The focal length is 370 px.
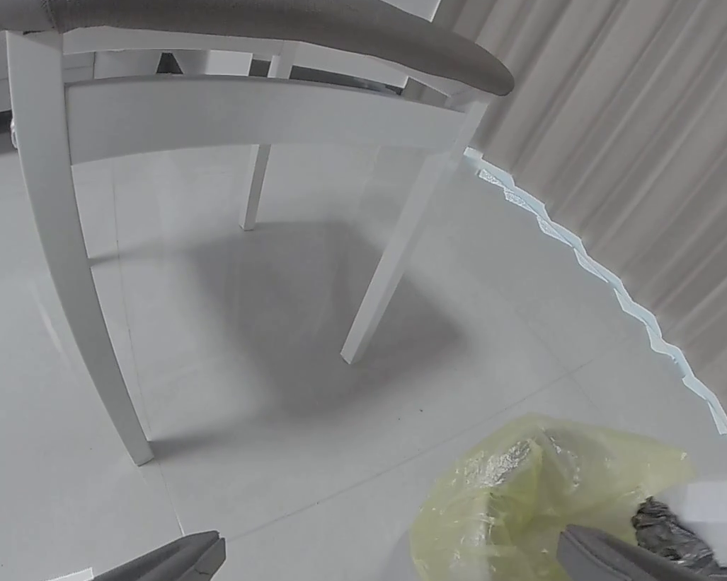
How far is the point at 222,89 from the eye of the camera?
0.188m

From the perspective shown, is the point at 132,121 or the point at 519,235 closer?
the point at 132,121

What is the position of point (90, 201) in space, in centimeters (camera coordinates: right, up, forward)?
(-56.6, 20.4, 67.0)

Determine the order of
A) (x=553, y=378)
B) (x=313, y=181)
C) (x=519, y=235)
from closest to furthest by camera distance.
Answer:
(x=553, y=378) → (x=313, y=181) → (x=519, y=235)

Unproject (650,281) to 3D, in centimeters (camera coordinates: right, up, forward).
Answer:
(103.7, 6.9, 112.4)

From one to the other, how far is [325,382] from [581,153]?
142.3 centimetres

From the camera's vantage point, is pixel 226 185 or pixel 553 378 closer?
pixel 553 378

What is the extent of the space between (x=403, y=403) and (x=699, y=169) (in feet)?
4.326

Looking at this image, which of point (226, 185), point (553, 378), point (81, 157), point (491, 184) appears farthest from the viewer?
point (491, 184)

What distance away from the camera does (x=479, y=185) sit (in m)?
1.482

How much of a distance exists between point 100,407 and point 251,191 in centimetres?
46.1

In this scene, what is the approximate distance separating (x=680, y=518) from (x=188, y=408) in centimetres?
51.3

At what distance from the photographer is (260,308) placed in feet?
1.968

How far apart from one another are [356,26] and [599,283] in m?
1.379

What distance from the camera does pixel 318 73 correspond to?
1.754m

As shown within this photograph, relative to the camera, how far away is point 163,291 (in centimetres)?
56.3

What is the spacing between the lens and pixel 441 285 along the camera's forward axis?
2.709 feet

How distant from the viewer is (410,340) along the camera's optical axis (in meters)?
0.659

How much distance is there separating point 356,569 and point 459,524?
0.234 meters

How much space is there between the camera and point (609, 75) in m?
1.166

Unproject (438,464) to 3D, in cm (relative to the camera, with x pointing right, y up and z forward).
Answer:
(10.9, -25.0, 48.5)

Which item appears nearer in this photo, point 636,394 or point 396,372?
point 396,372

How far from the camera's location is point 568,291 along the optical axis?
1056mm
